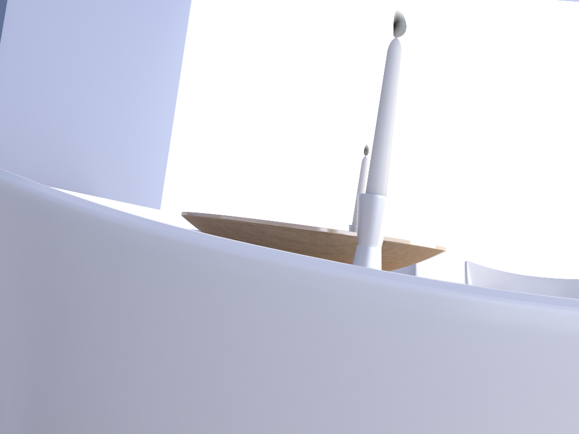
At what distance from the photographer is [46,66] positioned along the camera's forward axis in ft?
6.97

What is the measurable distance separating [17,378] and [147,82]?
10.4ft

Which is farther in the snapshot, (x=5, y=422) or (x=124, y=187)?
(x=124, y=187)

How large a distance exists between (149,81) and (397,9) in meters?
2.84

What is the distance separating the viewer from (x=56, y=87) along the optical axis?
221 centimetres

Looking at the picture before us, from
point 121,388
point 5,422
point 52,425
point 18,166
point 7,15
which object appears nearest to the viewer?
point 121,388

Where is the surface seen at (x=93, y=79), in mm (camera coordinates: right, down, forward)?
(-981, -687, 2512)

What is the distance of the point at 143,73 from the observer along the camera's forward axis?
3068mm

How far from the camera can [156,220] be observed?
2.36 m

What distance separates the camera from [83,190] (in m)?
2.56

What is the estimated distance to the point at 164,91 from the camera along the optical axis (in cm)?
343

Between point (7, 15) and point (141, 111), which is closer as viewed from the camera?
point (7, 15)

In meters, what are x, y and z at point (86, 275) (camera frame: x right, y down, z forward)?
(-0.08, 0.02, 0.19)

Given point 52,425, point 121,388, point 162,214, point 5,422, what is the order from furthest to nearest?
point 162,214
point 5,422
point 52,425
point 121,388

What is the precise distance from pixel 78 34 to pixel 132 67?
59 centimetres

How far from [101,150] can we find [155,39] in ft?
3.05

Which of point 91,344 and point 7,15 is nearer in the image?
point 91,344

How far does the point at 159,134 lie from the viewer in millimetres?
3439

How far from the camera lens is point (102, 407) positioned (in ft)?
0.62

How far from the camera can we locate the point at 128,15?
2786 millimetres

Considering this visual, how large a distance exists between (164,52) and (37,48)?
1.38 meters

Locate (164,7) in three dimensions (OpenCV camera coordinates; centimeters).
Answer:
(-81, -136, 325)

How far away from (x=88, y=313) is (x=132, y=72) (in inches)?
118
